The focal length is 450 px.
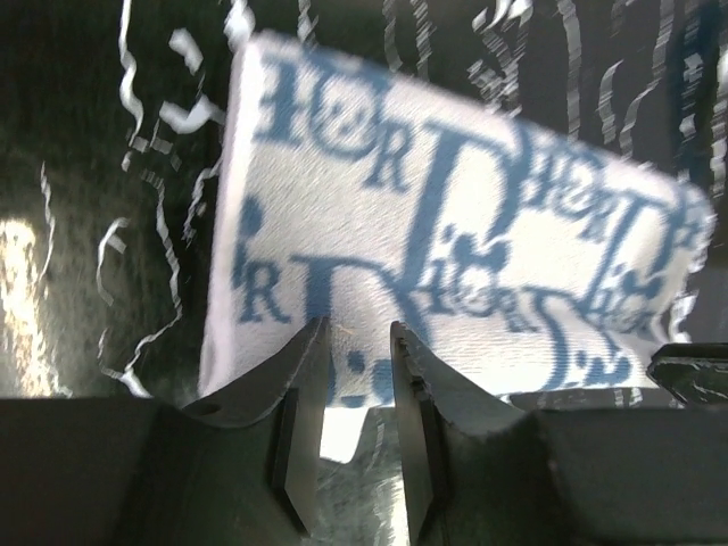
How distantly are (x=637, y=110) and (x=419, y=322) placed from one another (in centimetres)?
18.8

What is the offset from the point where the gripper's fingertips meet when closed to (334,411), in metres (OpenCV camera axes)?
(-0.009, 0.029, 0.010)

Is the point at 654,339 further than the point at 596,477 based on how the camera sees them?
Yes

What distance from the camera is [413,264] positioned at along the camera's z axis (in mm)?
171

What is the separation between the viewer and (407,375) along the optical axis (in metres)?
0.10

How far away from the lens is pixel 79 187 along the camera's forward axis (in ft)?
0.45

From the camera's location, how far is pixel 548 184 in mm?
185

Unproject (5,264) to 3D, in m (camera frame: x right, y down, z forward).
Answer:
(-0.109, -0.004, 0.133)

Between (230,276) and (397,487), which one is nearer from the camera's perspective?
(230,276)

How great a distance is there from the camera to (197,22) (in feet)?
0.47

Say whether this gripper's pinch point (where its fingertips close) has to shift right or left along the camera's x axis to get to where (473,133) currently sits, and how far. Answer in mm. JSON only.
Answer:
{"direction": "right", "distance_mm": 42}

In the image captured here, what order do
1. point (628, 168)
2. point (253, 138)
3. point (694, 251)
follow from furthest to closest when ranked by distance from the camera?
point (694, 251), point (628, 168), point (253, 138)

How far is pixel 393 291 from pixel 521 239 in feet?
0.22

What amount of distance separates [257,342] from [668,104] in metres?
0.27

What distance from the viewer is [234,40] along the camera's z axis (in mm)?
150

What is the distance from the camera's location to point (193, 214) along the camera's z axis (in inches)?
6.06

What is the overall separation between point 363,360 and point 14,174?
12.3cm

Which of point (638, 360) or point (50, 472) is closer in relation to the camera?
point (50, 472)

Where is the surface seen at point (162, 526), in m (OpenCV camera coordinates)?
(-0.017, 0.021, 0.037)

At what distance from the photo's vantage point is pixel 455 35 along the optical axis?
0.19m

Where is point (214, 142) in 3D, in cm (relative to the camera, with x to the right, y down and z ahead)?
(-5.2, -4.6, 15.3)

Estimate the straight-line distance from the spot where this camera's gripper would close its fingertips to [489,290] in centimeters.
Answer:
7.1

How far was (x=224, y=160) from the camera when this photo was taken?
137mm

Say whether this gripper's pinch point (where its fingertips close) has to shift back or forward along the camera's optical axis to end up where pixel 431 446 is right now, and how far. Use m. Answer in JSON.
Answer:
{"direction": "back", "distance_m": 0.088}

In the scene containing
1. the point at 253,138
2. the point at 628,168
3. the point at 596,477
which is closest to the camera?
the point at 596,477

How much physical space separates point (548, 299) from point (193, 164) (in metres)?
0.17

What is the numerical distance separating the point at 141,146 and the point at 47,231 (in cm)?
3.9
